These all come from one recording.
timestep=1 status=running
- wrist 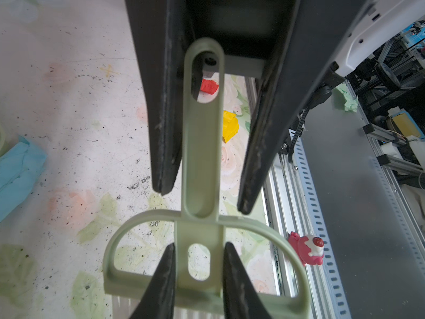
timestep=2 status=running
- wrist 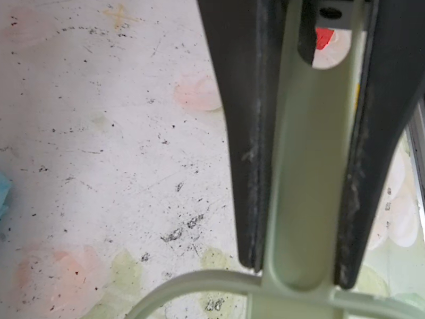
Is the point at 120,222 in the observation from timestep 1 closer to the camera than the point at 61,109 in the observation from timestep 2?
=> Yes.
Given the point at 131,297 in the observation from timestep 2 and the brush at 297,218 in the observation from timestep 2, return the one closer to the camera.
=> The brush at 297,218 in the observation from timestep 2.
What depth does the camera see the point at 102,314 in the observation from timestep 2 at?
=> 0.232 m.
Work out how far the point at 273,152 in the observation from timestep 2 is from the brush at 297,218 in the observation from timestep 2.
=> 0.016 m.
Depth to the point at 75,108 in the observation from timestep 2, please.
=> 0.284 m.
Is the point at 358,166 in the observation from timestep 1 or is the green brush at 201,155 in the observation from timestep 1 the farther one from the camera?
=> The point at 358,166 in the observation from timestep 1.
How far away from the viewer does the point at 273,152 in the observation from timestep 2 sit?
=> 0.082 m.
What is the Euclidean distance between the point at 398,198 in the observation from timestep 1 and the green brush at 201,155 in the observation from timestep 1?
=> 0.791 m.
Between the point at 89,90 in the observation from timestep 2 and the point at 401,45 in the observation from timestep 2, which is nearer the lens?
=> The point at 401,45 in the observation from timestep 2.
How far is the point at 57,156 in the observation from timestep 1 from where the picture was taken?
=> 0.198 m.
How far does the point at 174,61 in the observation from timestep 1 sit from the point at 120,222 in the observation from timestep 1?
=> 0.200 m.
